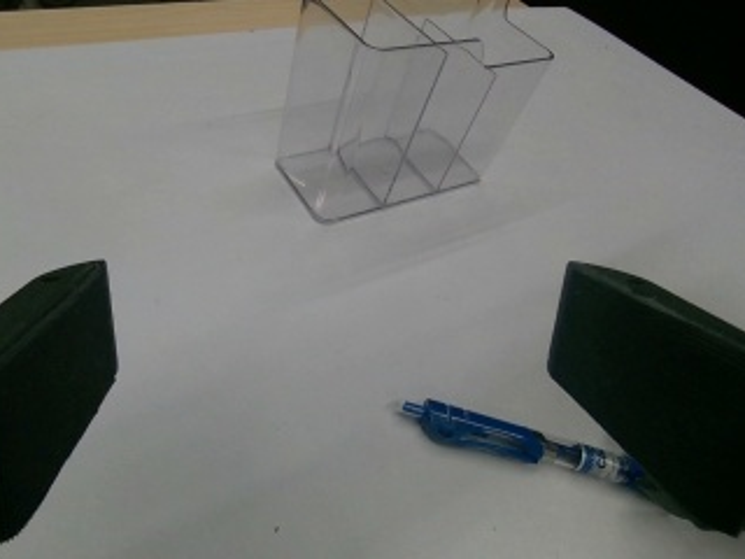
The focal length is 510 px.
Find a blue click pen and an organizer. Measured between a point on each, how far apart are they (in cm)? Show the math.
Blue click pen: at (459, 427), depth ≈ 20.8 cm
Organizer: at (415, 73), depth ≈ 22.1 cm
Difference across the image ≈ 15.2 cm
Depth difference = 22.1 − 20.8 = 1.3 cm
Total distance = √(difference across the image² + depth difference²) = √(15.2² + 1.3²) = 15.3 cm
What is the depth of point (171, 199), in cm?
27.4
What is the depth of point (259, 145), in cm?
31.5
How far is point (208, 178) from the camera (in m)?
0.29
